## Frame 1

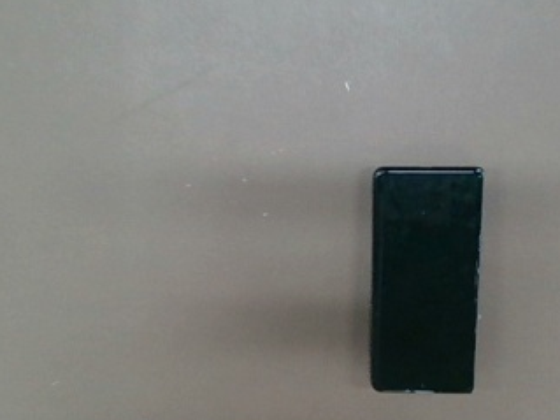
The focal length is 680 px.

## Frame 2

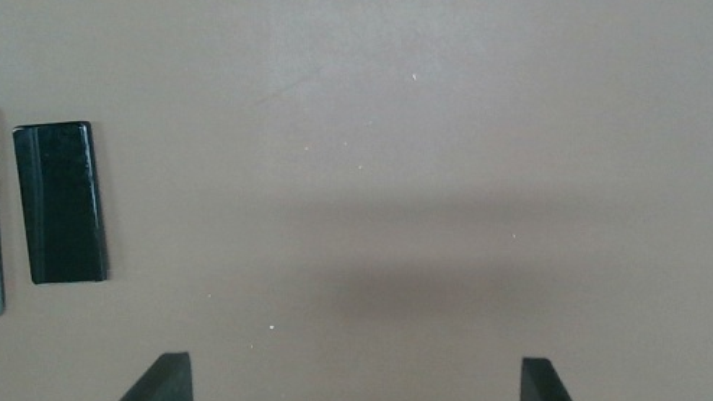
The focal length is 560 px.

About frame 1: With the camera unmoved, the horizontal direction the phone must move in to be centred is left.
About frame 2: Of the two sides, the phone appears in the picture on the left.
